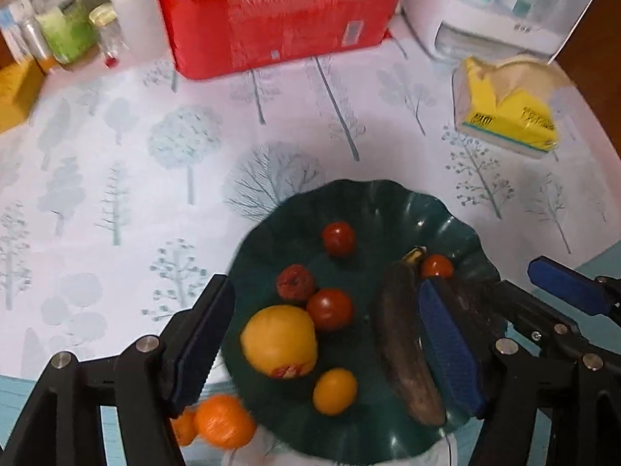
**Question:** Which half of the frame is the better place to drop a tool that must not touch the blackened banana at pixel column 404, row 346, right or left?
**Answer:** Left

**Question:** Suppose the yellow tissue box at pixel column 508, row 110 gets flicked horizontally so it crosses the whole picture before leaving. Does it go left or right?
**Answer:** Left

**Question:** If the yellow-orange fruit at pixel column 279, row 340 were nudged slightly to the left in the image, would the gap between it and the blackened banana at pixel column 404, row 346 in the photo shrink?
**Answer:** No

